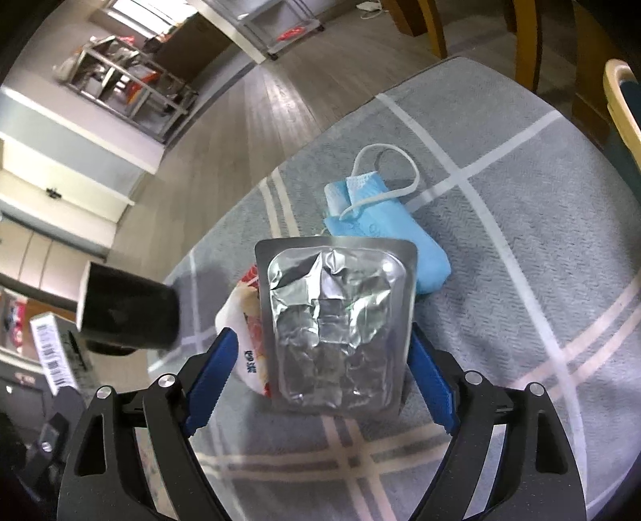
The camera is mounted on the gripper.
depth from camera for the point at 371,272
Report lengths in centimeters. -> approx. 9.4 centimeters
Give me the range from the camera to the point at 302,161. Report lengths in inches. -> approx. 7.6 inches
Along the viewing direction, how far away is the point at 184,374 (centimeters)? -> approx. 7.5 centimeters
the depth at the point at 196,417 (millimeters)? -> approx. 64 millimeters
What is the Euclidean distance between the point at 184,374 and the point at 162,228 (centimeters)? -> approx. 115.1 centimeters
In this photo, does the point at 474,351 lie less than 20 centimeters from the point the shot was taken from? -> yes
